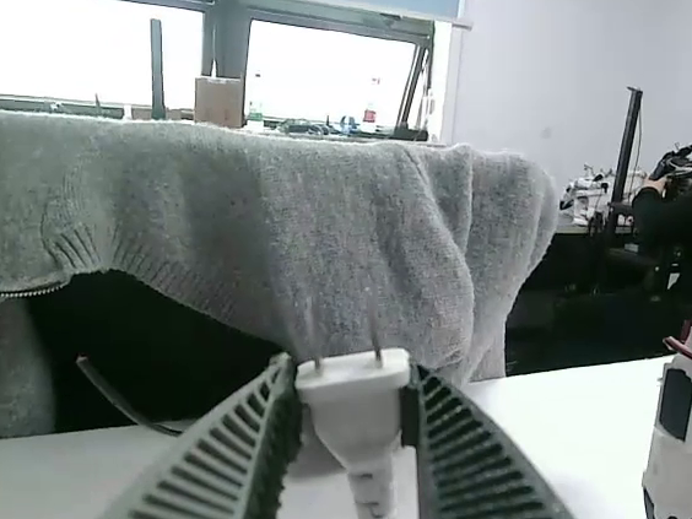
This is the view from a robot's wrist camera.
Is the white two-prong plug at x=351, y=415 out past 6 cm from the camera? yes
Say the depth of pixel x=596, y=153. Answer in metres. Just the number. 2.529
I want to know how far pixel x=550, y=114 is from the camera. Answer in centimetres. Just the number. 249.3
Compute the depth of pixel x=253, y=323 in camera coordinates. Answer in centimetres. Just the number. 38.8
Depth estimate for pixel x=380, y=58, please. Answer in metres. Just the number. 2.426
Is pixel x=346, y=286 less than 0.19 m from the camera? no
